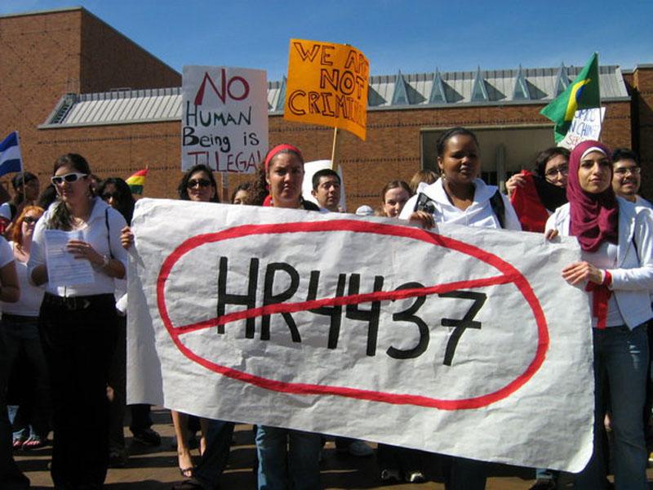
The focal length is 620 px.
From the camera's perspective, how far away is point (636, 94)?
24062 millimetres

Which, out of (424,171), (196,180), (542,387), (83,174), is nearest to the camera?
(542,387)

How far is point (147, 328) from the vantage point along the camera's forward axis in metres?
2.90

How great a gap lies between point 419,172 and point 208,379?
2662 millimetres

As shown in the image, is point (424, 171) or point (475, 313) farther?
point (424, 171)

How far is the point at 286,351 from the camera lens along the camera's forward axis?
275 cm

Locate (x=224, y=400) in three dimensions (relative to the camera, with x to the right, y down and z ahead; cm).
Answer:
(-45, 69, 276)

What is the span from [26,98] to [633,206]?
30.9 metres

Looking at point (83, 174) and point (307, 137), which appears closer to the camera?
point (83, 174)

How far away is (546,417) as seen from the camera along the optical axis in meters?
2.54

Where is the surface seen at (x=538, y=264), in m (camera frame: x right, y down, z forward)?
(0.92, 0.08, 2.68)

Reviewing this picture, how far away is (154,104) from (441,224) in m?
26.0

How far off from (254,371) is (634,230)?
1851mm

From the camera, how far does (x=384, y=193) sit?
495 centimetres

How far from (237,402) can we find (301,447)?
35 centimetres

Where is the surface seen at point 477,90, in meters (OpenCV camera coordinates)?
(5.91, -6.07, 24.23)

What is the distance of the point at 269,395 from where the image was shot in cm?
273

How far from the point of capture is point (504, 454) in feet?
8.34

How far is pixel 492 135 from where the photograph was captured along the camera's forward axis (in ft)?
78.5

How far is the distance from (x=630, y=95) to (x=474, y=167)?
24.3 metres

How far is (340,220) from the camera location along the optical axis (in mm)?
2803

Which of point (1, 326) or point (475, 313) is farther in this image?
point (1, 326)

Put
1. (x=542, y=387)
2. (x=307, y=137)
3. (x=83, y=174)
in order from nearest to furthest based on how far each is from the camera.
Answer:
(x=542, y=387) → (x=83, y=174) → (x=307, y=137)
